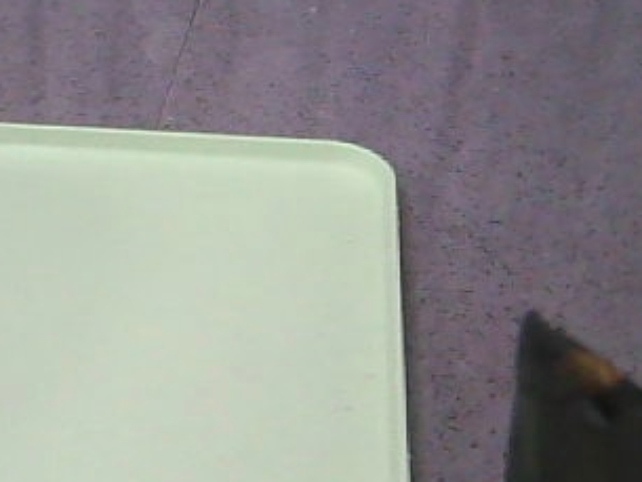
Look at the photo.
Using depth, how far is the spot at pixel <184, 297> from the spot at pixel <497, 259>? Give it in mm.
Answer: 144
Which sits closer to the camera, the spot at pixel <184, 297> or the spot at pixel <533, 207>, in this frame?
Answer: spot at pixel <184, 297>
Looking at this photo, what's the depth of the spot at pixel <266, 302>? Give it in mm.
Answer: 446
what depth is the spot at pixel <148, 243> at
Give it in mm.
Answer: 472
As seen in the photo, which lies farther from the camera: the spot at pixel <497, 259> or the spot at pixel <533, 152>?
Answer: spot at pixel <533, 152>
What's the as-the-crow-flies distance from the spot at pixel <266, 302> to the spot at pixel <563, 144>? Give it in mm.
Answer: 210
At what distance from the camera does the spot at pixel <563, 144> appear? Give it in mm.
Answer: 570
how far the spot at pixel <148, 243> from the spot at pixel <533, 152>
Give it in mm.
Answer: 215
